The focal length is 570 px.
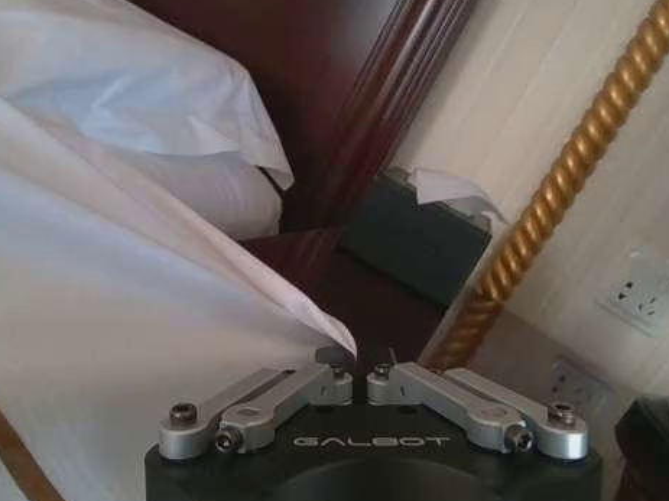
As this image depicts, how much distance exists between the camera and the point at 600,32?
657 mm

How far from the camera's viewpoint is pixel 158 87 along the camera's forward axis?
0.538 m

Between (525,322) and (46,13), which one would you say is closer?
(46,13)

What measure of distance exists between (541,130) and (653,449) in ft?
1.280

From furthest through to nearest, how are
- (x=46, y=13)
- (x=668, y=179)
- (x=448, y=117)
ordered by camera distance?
(x=448, y=117)
(x=668, y=179)
(x=46, y=13)

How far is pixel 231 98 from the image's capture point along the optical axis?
25.91 inches

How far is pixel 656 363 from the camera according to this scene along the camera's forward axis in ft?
2.199

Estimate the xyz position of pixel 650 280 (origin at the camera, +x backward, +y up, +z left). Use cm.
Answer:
(-66.2, -3.5, -36.7)

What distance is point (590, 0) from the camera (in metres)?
0.656

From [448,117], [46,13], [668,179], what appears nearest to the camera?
[46,13]

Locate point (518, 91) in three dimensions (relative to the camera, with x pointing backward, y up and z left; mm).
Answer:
(-701, 199, -228)

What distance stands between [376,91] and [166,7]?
15.45 inches

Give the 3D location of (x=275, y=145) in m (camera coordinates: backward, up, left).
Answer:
(-0.722, 0.136, 0.077)

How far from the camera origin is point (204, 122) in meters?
0.606

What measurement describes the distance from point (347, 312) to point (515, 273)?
1.177ft

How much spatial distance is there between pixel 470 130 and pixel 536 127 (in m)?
0.081

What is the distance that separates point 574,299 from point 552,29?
12.99 inches

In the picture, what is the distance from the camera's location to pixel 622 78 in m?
0.635

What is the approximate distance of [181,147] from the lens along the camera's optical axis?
1.861 ft

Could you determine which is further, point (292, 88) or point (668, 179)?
point (292, 88)

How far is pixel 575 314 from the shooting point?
2.303ft

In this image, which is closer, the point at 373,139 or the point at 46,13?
the point at 46,13

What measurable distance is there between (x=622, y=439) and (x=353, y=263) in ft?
0.894
